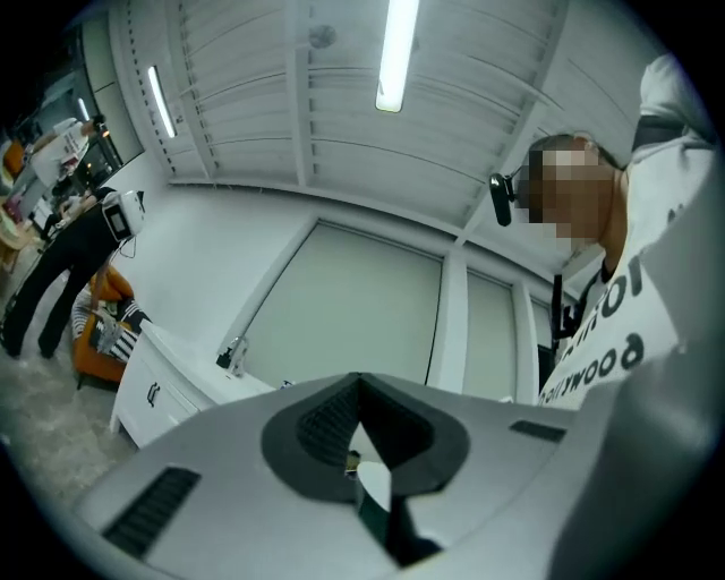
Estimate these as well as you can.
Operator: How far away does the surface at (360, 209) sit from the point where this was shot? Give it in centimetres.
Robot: Its depth is about 194.0 centimetres.
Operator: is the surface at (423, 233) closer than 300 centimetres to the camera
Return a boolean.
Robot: true
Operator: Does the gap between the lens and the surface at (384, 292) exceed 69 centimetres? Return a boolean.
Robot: true
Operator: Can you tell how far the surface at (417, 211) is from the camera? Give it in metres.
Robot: Roughly 1.726 metres from the viewpoint.
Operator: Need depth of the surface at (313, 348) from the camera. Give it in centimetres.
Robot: I'd say 129.6 centimetres.
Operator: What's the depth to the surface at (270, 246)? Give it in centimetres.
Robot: Close to 153.5 centimetres.
